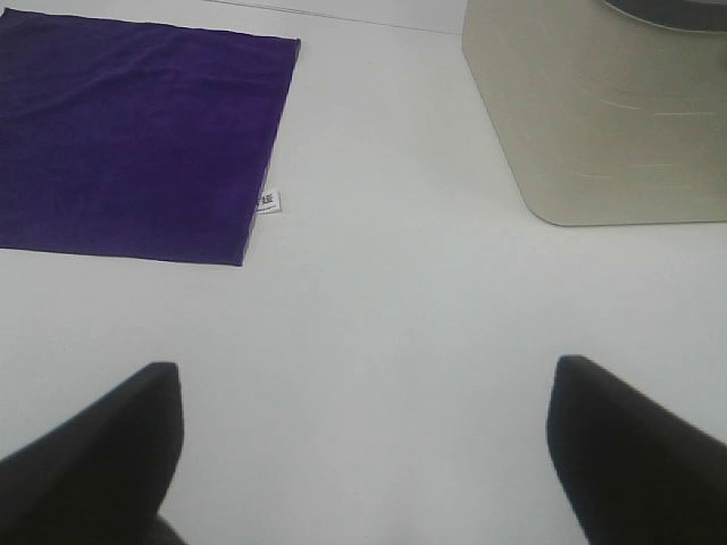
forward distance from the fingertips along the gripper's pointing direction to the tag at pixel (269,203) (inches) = 14.1
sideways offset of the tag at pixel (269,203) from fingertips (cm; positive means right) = -7.1
